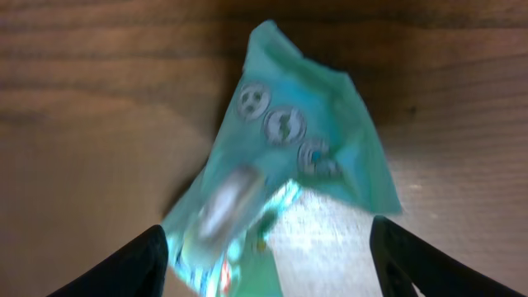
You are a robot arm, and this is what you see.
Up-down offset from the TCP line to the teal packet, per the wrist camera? Up 1.6in.
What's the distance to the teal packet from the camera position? 3.3in.
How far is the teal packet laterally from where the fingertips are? Right 0.5in.
